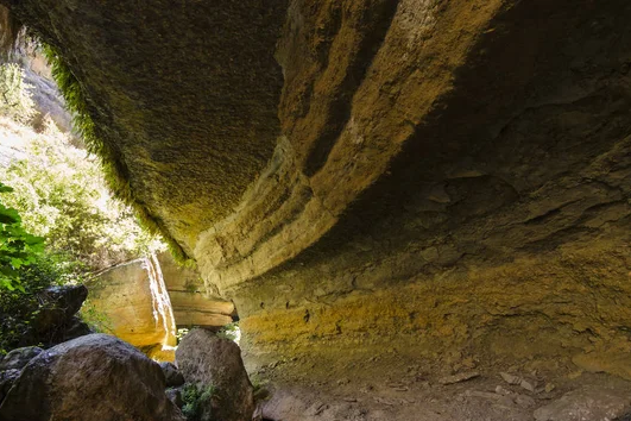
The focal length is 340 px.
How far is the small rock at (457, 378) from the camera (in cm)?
228.1
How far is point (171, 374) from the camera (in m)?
4.250
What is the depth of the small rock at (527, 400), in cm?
191.0
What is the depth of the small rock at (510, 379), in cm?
203.9
